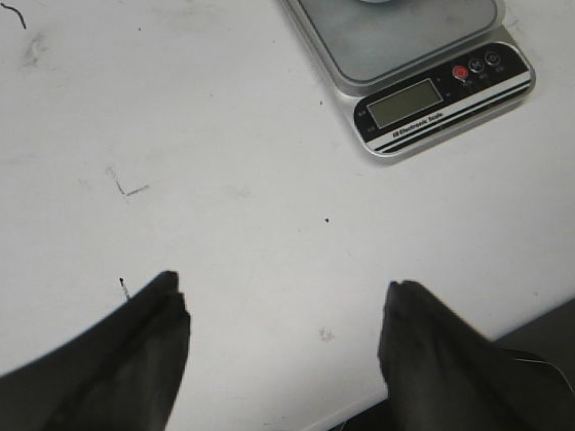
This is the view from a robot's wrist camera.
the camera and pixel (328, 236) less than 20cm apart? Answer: Nope
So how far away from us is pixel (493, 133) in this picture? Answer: 38.6cm
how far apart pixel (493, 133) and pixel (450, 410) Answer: 33.8cm
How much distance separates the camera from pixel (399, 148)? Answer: 36.6cm
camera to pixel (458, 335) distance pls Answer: 9.1cm
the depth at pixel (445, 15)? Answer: 37.4cm
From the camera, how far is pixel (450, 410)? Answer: 8.9cm
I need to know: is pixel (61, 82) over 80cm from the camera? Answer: Nope
